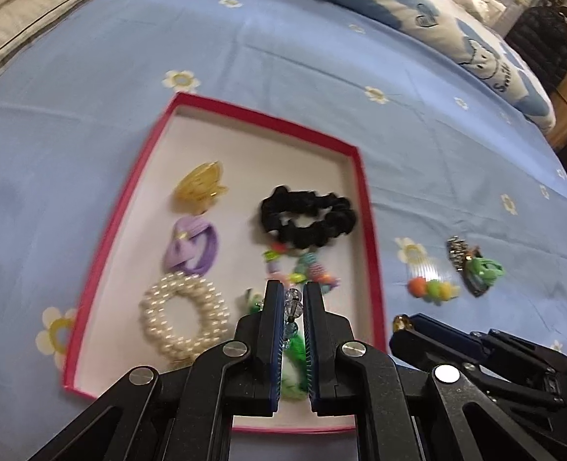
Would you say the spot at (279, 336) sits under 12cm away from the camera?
Yes

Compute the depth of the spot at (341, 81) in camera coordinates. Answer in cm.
Around 45.4cm

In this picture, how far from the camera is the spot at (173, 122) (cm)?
Around 29.2cm

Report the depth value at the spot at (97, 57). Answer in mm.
Around 303mm

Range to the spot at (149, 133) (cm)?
Around 27.5cm

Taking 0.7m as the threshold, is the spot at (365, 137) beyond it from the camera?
No

